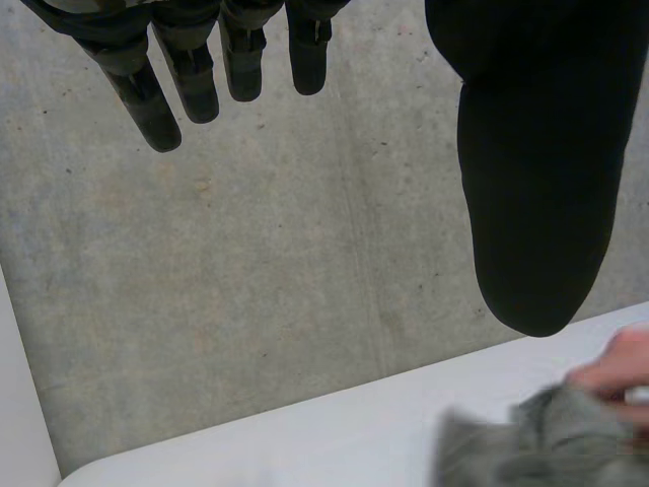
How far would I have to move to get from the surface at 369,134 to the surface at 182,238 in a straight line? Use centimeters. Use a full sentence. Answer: Taking depth into account, the surface at 369,134 and the surface at 182,238 are 37.3 centimeters apart.
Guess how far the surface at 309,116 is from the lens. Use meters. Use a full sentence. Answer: In this image, the depth of the surface at 309,116 is roughly 0.689 meters.
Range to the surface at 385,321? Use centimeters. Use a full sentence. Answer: The z-distance from the camera to the surface at 385,321 is 74.5 centimeters.
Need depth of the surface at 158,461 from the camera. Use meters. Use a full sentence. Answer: The surface at 158,461 appears at a camera distance of 0.621 meters.
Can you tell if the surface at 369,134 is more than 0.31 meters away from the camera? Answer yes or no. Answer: Yes.
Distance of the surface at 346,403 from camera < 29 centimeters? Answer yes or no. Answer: No.
